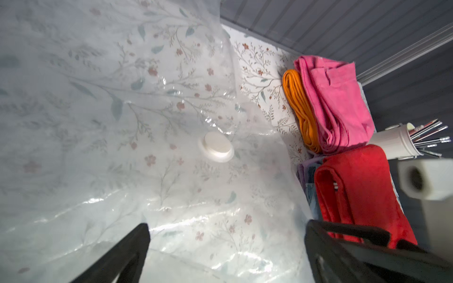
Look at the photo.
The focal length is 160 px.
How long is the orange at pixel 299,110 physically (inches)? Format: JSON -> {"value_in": 9}
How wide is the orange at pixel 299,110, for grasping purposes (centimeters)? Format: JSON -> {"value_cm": 4}
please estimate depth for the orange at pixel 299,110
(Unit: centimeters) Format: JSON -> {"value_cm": 41}
